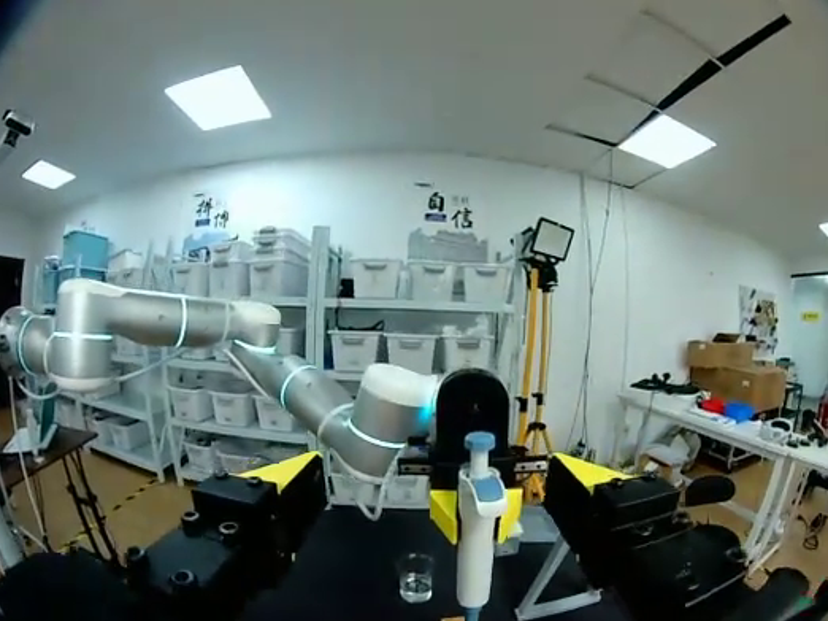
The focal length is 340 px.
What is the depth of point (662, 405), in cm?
190.4
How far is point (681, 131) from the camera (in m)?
1.474
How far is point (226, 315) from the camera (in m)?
0.558
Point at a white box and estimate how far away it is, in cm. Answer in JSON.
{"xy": [411, 350], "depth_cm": 181.4}
